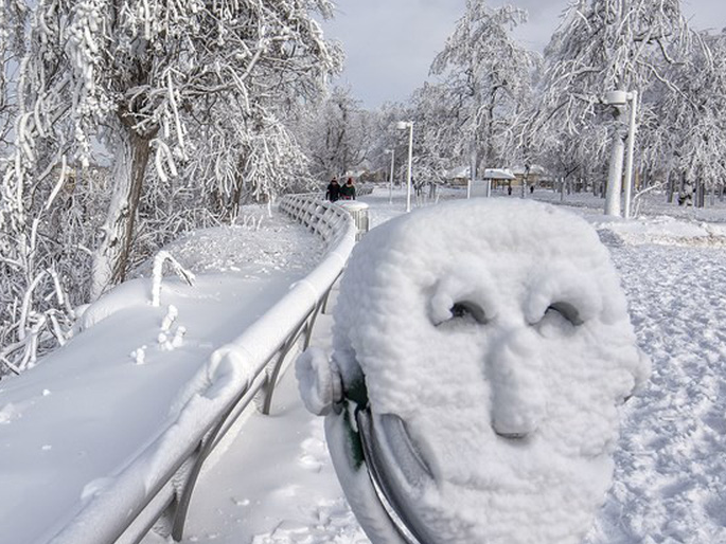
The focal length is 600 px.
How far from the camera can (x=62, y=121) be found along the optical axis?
7.85 metres

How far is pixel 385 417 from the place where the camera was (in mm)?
1259

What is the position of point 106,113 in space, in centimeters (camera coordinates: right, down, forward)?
(-349, -216, 763)

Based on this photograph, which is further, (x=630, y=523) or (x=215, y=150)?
(x=215, y=150)

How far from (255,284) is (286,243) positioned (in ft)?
11.3

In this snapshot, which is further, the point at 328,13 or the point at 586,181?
the point at 586,181

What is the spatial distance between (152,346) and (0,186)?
5653 mm

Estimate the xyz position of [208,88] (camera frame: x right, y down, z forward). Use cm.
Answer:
(-217, -258, 797)

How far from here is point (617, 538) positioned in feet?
11.3

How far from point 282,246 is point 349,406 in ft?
27.0

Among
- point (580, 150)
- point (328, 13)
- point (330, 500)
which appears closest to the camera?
point (330, 500)

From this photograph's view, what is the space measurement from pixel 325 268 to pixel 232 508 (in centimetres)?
193

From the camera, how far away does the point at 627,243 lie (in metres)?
14.7

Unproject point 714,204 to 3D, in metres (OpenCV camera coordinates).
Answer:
(24.30, -4.88, 44.40)

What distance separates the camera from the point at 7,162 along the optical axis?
7.47 metres

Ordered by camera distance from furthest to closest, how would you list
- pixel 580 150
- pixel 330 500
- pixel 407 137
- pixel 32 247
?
pixel 407 137 → pixel 580 150 → pixel 32 247 → pixel 330 500

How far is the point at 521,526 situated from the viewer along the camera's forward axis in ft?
4.17

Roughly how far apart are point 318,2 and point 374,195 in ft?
128

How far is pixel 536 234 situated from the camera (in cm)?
125

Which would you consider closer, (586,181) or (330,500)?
(330,500)

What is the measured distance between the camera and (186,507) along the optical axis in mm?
2567

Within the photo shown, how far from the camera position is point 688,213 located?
2830cm

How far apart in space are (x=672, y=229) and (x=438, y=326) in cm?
1595
